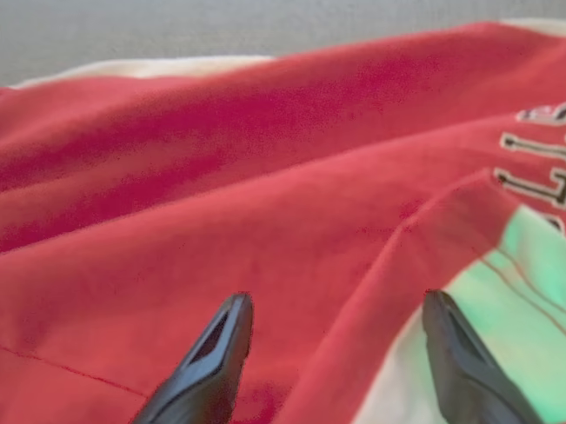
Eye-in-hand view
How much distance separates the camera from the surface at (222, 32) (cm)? 25.6
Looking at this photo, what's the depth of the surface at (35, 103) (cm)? 18.9
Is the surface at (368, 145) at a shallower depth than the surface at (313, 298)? Nope
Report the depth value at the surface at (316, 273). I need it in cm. 12.7
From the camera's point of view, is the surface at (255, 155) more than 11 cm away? Yep
